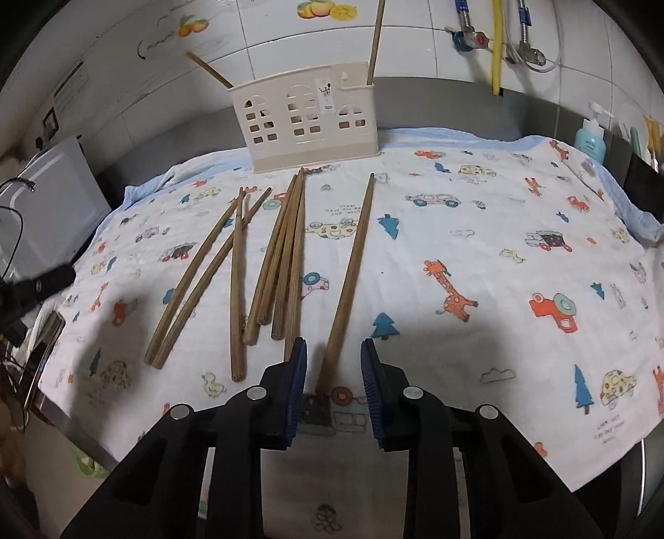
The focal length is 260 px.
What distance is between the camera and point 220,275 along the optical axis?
0.671ft

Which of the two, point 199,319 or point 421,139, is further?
point 421,139

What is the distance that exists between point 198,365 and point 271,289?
2.97 inches

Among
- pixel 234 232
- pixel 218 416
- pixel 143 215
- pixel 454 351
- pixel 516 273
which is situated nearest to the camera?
pixel 218 416

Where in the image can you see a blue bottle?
(589, 138)

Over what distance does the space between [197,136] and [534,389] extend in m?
0.586

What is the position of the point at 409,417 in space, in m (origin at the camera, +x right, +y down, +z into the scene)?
(0.024, 0.042, 0.069)

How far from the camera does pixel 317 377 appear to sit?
134mm

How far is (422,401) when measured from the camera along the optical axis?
72 millimetres

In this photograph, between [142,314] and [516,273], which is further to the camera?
[142,314]

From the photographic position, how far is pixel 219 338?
16.2 cm

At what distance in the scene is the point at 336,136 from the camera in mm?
309

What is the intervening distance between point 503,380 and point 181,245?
315 mm

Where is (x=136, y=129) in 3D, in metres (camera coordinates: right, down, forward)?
(-0.439, -0.344, 0.371)

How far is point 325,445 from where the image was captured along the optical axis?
0.107 m

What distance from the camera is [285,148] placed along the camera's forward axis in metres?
0.321

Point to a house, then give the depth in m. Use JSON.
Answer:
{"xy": [306, 120], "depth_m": 0.289}

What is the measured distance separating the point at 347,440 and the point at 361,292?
0.310ft

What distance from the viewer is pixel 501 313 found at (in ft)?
0.453
